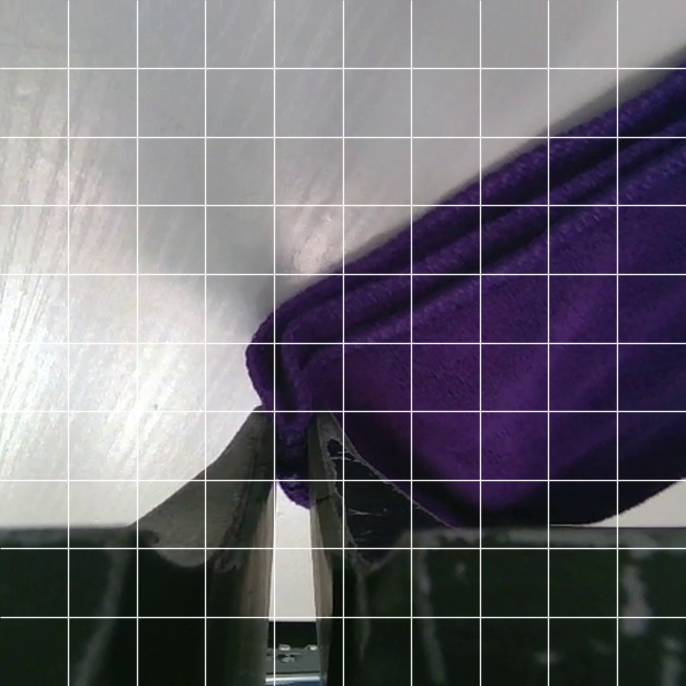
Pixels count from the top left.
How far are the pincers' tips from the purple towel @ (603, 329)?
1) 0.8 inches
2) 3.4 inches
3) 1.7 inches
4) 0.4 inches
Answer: 2) 3.4 inches
